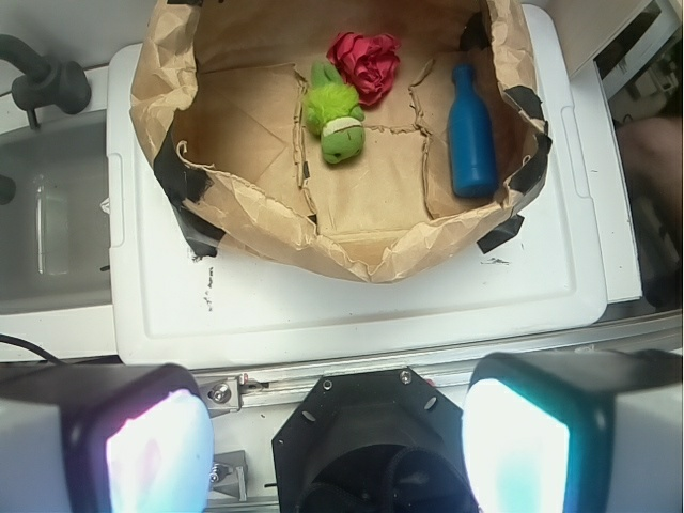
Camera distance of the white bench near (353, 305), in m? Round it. About 0.29 m from the camera.
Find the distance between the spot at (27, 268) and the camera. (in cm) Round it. I'd say 32 cm.
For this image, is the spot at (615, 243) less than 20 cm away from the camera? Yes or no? No.
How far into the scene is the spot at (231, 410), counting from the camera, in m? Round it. 0.28 m or so.
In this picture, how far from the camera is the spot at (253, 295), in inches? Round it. It's roughly 11 in from the lens.
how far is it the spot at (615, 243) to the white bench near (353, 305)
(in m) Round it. They're about 0.24 m apart.
